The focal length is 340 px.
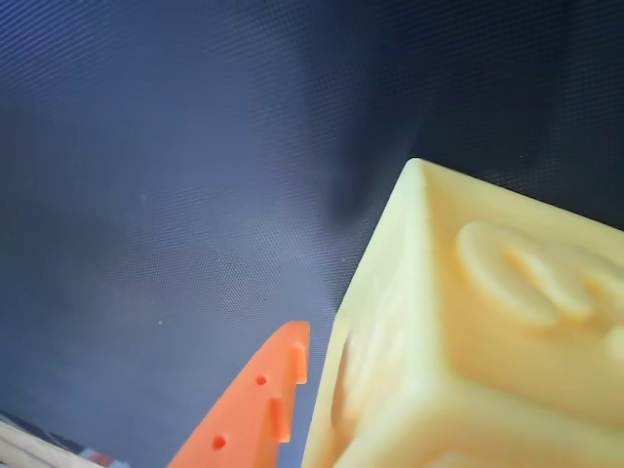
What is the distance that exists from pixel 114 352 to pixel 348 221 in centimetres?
17.8

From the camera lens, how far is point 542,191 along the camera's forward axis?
12.3 cm

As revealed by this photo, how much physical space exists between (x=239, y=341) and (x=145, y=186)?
0.314 ft

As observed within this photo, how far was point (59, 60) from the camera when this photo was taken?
13.2cm

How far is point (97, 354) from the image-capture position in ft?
0.72

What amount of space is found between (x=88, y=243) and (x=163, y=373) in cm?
9.6

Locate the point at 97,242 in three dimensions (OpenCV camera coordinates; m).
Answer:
(-0.109, 0.002, 0.174)

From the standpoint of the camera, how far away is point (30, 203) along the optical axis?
17.0cm

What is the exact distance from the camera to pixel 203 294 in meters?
0.18

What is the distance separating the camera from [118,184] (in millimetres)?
155

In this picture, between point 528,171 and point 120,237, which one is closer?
point 528,171

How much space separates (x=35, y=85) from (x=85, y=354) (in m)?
0.17

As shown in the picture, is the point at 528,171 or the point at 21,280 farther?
the point at 21,280

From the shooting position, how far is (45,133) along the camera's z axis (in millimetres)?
149

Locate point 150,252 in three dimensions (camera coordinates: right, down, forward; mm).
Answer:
(-80, 7, 171)

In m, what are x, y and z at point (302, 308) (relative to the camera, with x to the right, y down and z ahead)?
(-0.004, 0.035, 0.170)

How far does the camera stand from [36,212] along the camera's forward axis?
172 millimetres

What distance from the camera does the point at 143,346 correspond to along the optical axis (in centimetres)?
20.8

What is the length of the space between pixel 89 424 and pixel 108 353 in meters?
0.10

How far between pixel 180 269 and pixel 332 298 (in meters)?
0.08
